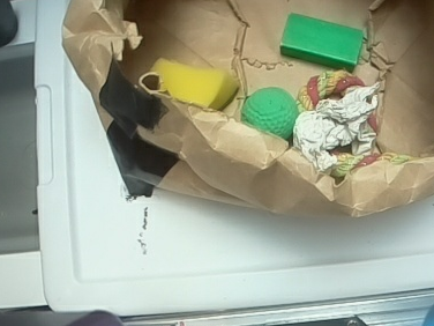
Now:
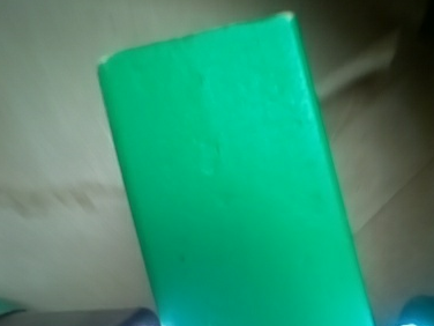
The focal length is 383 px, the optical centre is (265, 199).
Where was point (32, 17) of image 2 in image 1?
out of view
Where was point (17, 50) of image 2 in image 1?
[256, 11]
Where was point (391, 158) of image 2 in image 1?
[409, 26]
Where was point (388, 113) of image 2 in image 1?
[405, 7]
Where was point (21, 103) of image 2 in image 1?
[261, 30]
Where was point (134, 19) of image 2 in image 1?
out of view
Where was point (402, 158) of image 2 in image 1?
[414, 25]
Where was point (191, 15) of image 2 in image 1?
out of view
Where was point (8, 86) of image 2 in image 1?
[256, 24]
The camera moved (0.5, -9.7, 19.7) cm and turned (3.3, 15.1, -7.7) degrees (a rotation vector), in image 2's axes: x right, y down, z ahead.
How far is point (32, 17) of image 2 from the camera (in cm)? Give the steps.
Match in image 1: out of view, so can't triangulate
Estimated depth ≈ 11.0 cm
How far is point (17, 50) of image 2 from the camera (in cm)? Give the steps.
Match in image 1: (256, 11)
Lens distortion: too large to triangulate
Estimated depth ≈ 10.9 cm
